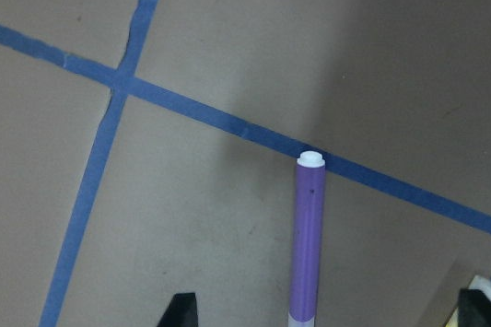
Would the gripper still be short of the purple pen at (310, 172) after advancing 3.8cm in the direction it points? Answer yes or no.
=> Yes
In the eye-in-hand camera, how far vertically is the purple pen at (310, 172) from the gripper's approach line? Give it in centimetres.
=> Up 3.6cm
Sideways, where's the purple pen at (310, 172) compared to the fingertips? Give it in centimetres.
=> Left 0.3cm
